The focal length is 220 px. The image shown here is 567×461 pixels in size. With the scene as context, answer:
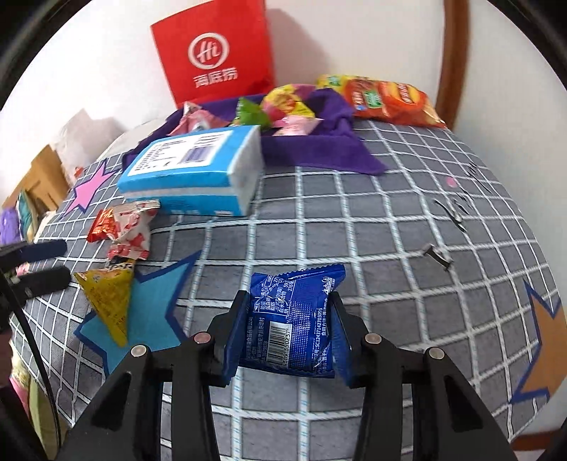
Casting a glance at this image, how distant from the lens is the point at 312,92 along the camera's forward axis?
0.31 m

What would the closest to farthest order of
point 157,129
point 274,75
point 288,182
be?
point 288,182 → point 157,129 → point 274,75

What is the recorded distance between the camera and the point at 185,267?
0.578 ft

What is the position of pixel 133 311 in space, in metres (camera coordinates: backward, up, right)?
(-0.150, -0.061, -0.137)

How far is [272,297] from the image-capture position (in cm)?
10.8

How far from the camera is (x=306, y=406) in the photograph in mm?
107

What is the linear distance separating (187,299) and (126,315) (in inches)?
2.50

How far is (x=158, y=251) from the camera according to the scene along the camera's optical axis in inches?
7.51

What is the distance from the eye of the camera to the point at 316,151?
232 millimetres

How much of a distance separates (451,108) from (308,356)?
69.5 cm

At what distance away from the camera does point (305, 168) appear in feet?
0.80

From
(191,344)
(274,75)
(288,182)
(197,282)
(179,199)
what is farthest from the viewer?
(274,75)

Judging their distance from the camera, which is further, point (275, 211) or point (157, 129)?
point (157, 129)

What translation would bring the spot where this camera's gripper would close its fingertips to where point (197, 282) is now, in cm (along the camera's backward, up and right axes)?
(-3.6, 0.3, -7.5)

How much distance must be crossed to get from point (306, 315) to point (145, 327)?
13.6 cm

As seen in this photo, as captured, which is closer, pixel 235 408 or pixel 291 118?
pixel 235 408

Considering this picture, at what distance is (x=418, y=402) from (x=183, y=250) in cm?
20.5

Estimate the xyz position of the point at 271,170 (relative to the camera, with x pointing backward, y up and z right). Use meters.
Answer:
(-0.248, 0.084, -0.019)

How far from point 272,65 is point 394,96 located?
27.8 centimetres

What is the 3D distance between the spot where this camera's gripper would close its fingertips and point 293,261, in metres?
0.05

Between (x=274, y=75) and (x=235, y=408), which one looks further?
(x=274, y=75)

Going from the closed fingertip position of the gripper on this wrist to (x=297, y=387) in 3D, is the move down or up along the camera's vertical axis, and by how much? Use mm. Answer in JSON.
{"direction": "down", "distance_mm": 55}

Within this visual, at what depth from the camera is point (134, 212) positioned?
0.20m

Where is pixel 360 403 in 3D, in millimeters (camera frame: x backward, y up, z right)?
(-105, -102, 45)

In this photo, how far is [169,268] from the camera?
17.8 centimetres

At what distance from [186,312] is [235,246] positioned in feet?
0.23

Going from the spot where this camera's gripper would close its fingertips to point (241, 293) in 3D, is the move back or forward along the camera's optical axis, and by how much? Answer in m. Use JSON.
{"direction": "back", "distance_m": 0.019}
